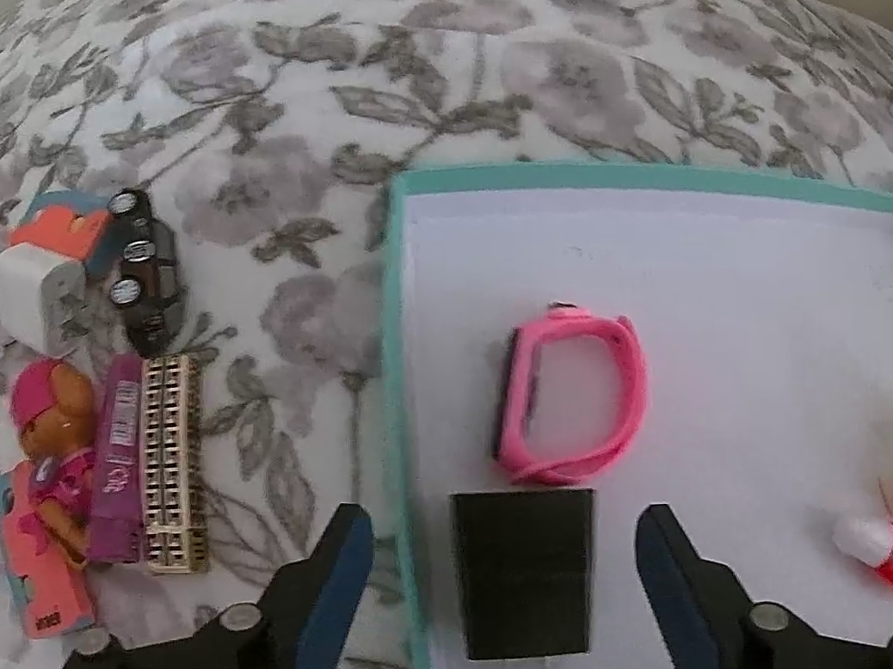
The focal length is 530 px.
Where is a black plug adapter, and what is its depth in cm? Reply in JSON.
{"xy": [523, 573], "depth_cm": 14.3}
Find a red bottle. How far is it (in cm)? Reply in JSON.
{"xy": [881, 549], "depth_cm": 16.2}
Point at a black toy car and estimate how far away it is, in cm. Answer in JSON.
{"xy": [145, 274], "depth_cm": 16.4}
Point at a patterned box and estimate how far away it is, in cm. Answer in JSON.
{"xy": [171, 463], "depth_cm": 15.9}
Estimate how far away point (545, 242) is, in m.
0.20
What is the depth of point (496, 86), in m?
0.23
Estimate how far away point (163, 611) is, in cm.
15.6
